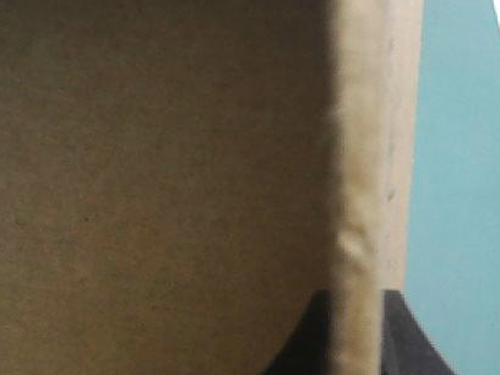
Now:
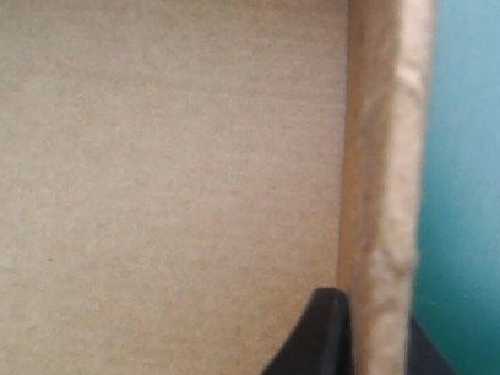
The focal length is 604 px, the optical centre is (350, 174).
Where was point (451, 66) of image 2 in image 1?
out of view
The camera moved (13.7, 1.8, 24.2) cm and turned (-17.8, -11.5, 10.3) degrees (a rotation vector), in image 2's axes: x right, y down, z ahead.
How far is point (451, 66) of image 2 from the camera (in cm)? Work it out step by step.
In image 1: out of view, so can't triangulate
Depth by eye: about 16.7 cm
